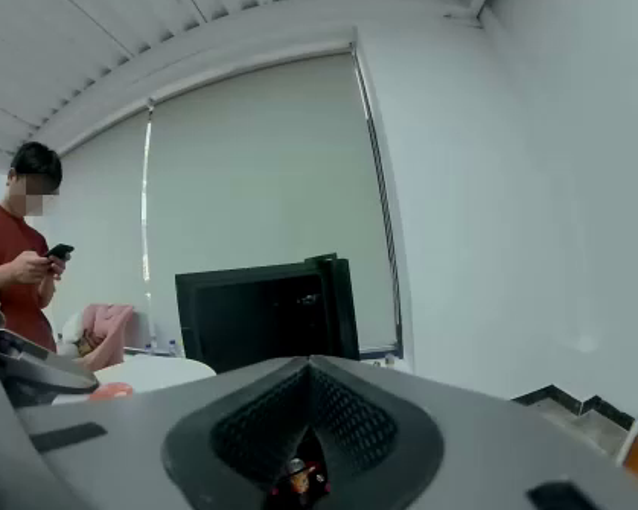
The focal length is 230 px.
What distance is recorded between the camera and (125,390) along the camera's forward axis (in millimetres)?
155

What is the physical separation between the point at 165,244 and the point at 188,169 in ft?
1.842

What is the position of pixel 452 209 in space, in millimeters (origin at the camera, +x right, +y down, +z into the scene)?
(678, -225, 1067)

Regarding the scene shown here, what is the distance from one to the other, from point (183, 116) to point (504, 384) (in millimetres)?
2815

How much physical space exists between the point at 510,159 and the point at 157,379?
1.628m

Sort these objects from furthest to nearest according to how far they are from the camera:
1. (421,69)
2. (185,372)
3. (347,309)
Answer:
1. (421,69)
2. (347,309)
3. (185,372)

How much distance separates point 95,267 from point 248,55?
2.170 meters

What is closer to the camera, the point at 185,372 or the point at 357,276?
the point at 185,372

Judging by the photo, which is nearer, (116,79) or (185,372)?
(185,372)

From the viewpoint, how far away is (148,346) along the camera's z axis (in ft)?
4.623

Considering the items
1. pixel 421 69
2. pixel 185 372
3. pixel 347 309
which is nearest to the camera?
pixel 185 372

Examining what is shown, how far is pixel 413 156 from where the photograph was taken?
43.19 inches

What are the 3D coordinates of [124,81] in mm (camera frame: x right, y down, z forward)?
(-1696, -1520, 1316)

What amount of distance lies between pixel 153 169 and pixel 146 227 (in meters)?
0.463

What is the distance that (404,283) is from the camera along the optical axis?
1.164m

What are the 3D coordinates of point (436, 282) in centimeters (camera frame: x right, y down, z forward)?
(57.6, 13.7, 107.0)

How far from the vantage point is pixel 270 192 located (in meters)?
1.371

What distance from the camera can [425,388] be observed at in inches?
2.89

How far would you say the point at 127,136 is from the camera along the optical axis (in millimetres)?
1530

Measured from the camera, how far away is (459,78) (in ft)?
3.493

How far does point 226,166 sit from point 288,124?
505mm

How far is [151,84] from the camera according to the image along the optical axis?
4.547ft
